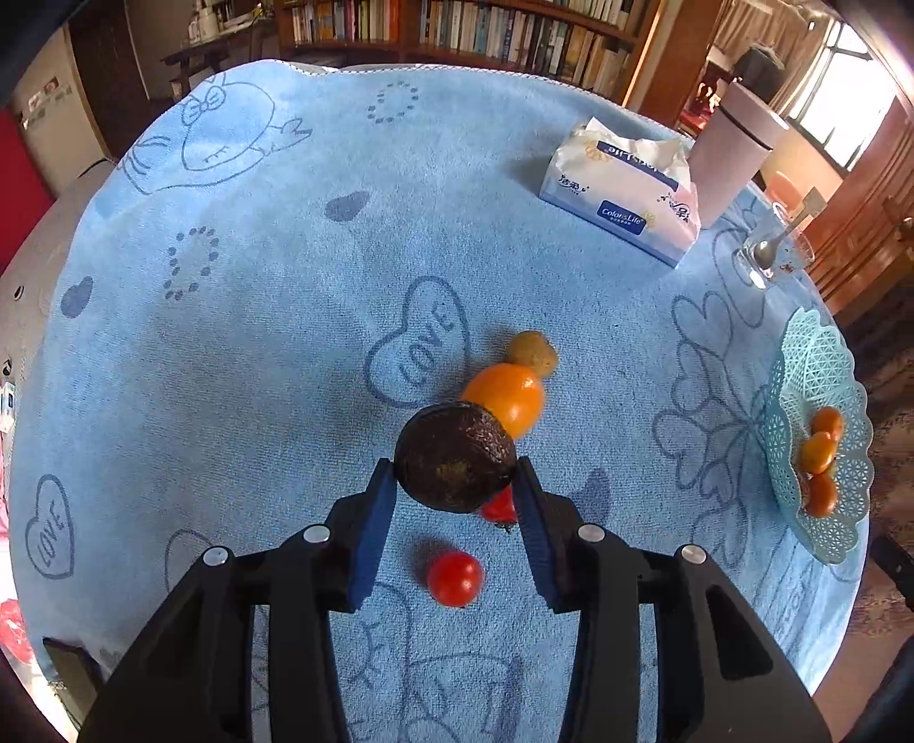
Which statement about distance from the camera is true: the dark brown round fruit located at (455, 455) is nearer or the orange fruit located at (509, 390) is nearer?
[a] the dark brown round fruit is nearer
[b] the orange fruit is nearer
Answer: a
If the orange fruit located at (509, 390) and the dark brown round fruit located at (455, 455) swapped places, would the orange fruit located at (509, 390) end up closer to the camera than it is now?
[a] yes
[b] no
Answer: a
